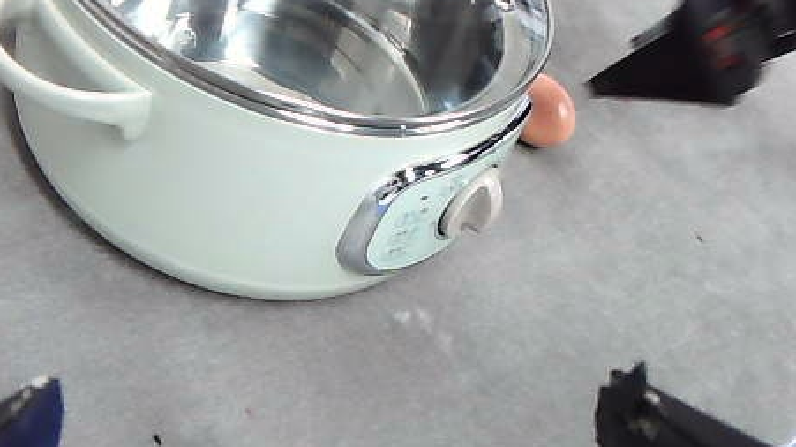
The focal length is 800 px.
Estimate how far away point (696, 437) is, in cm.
10.6
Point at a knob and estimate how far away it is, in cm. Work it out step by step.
Pixel: (475, 204)
Edges: (445, 236), (499, 183)
Size in the image = √((499 − 445)² + (236 − 183)²) = 76 px
Physical size ≈ 3.4 cm
Depth = focal length × physical size ÷ size in the image = 800 × 3.4 ÷ 76 = 35.8 cm
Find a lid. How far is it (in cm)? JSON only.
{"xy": [405, 27], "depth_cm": 46.7}
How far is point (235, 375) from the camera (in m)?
0.373
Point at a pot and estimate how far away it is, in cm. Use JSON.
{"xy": [283, 39], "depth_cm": 47.1}
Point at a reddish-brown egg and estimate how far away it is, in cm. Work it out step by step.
Pixel: (551, 124)
Edges: (545, 146), (556, 81)
Size in the image = √((556 − 545)² + (146 − 81)²) = 66 px
Physical size ≈ 4.3 cm
Depth = focal length × physical size ÷ size in the image = 800 × 4.3 ÷ 66 = 52.1 cm
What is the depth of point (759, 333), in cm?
50.1
